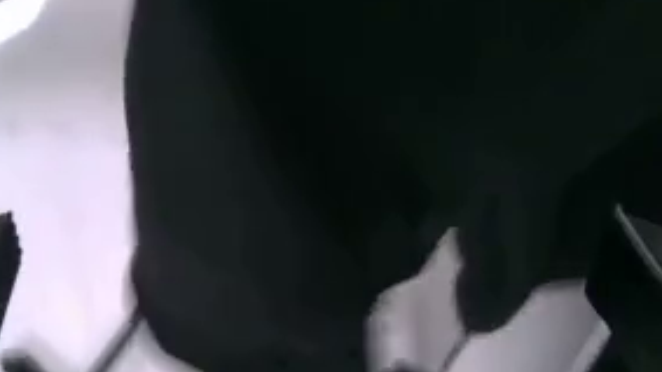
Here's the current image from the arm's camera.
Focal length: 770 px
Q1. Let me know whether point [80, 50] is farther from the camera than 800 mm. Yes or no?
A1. Yes

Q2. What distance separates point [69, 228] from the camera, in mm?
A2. 1064 mm

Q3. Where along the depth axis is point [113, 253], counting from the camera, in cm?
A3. 104.5 cm

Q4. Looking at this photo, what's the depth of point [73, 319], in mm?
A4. 1009 mm

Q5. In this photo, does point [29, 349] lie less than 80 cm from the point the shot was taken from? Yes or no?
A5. No

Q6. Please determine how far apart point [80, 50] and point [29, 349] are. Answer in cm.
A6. 47.3 cm

